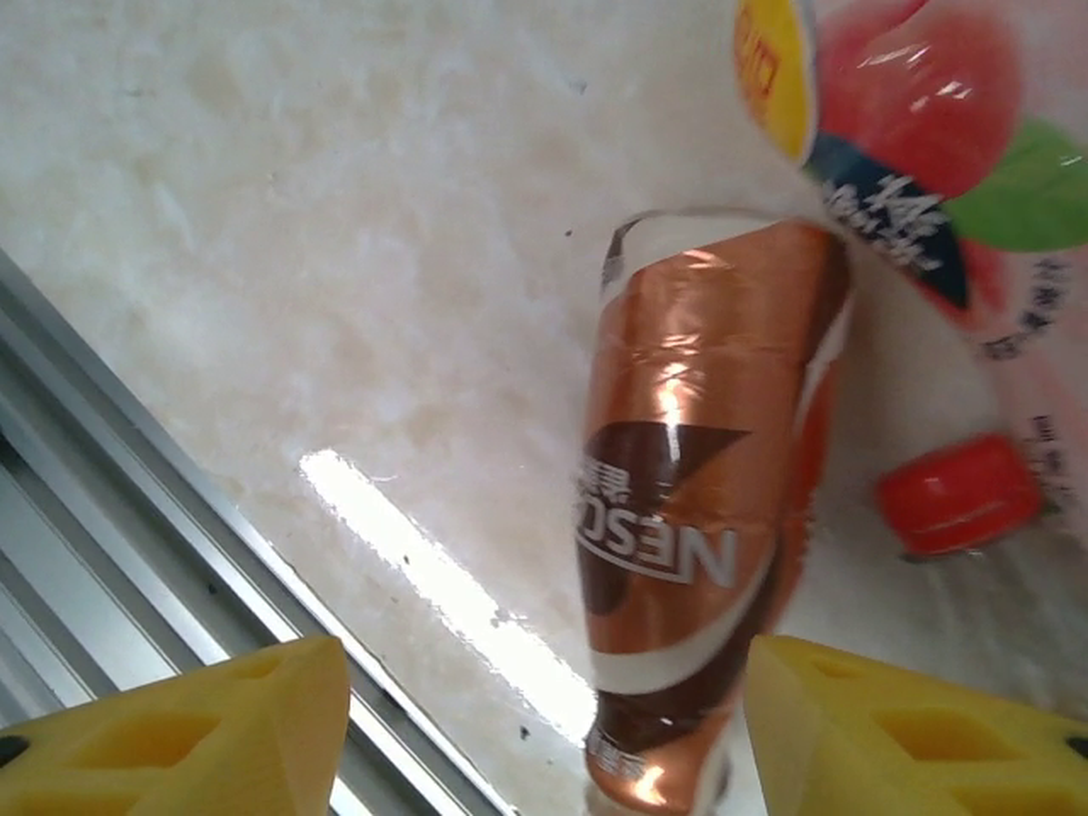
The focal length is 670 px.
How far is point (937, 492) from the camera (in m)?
0.142
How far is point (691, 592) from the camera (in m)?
0.138
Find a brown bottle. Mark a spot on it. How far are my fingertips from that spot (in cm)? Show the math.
Where the fingertips would meet: pixel (548, 668), depth ≈ 9.3 cm
Brown bottle: pixel (680, 510), depth ≈ 13.5 cm
Forward = object depth - fingertip depth = 13.5 - 9.3 = 4.2 cm
Right of the fingertips ≈ 2.7 cm
Down from the fingertips ≈ -1.6 cm
Straight-line distance = √(forward² + right² + down²) = √(4.2² + 2.7² + (-1.6)²) = 5.2 cm
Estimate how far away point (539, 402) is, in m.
0.201
